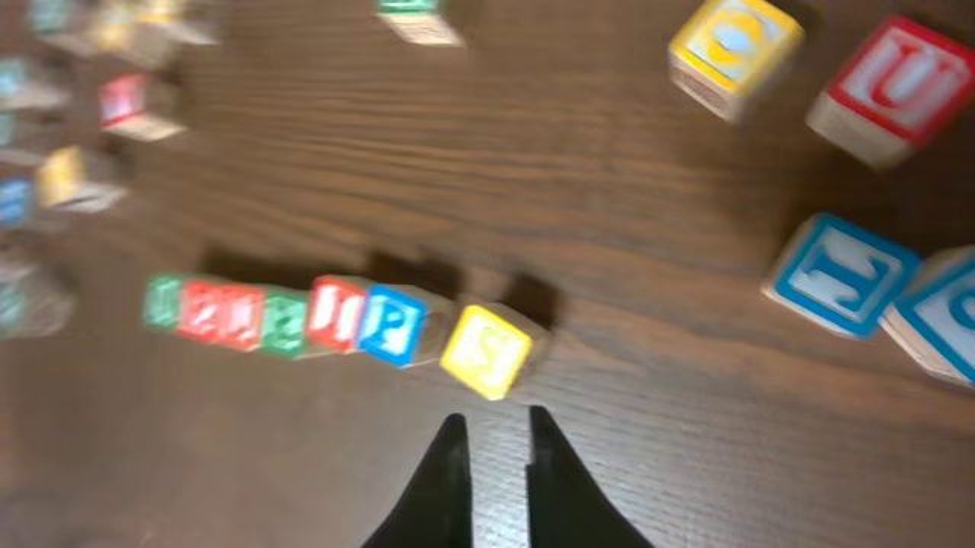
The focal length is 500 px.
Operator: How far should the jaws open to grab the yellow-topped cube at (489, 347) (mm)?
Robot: 31 mm
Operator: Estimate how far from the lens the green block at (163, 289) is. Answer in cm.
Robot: 28.2 cm
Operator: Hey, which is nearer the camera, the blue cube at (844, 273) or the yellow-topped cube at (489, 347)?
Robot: The blue cube
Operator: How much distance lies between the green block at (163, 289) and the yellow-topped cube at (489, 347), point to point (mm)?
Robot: 204 mm
